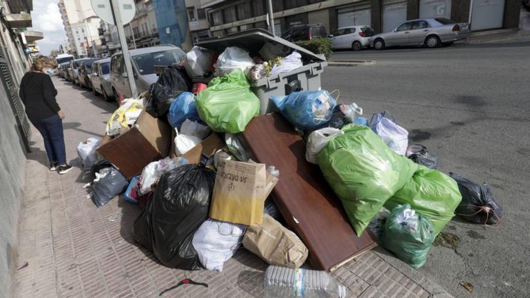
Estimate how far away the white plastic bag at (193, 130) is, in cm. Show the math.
Edge pixels: (181, 125), (210, 133)
Real size ~ 34.7 cm
Size in pixels = sqrt((210 - 181)**2 + (133 - 125)**2) = 30 px
Focal length ~ 330 px
Distance from the camera = focal length * real size / size in pixels = 330 * 34.7 / 30 = 381.7 cm
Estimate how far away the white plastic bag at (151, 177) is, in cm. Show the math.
Edge pixels: (158, 162), (139, 190)
Real size ~ 34.5 cm
Size in pixels = sqrt((158 - 139)**2 + (190 - 162)**2) = 34 px
Distance from the camera = focal length * real size / size in pixels = 330 * 34.5 / 34 = 334.9 cm
